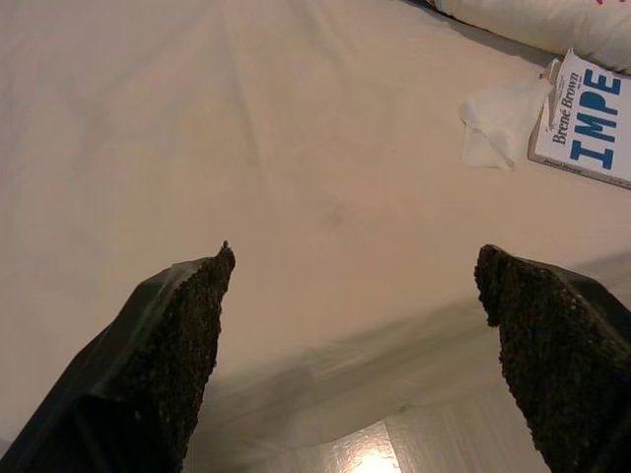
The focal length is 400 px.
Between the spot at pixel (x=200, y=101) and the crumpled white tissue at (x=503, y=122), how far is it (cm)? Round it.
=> 35 cm
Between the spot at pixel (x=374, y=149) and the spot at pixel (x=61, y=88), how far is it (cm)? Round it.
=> 39 cm
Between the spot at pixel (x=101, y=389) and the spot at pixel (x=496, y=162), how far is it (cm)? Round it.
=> 45 cm
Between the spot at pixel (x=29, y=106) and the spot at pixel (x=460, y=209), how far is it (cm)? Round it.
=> 51 cm
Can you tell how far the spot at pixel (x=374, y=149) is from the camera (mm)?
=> 445 mm
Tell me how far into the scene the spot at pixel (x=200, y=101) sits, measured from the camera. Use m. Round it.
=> 0.48 m
